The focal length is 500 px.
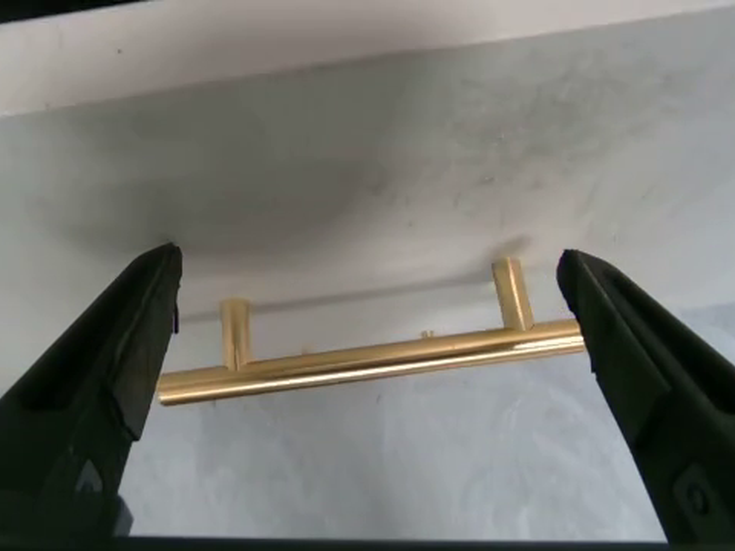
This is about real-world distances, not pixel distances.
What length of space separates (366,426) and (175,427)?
23.3 cm

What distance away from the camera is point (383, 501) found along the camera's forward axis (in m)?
0.56

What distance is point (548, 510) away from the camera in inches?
21.78

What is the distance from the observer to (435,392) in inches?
23.41

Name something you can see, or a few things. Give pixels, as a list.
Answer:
- gold handle [369,360]

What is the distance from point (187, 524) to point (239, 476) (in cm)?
7.8

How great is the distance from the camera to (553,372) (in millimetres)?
597

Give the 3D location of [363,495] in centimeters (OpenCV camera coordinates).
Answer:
(-0.6, 24.6, 56.1)

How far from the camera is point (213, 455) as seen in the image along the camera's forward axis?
582 millimetres

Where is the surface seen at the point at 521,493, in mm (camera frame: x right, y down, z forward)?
(167, 239, 558)

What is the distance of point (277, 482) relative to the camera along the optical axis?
56.9 centimetres

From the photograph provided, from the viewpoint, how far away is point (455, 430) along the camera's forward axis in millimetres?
580

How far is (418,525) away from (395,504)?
32mm

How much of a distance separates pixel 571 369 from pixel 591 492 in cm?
13.2

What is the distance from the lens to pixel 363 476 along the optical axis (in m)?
0.57
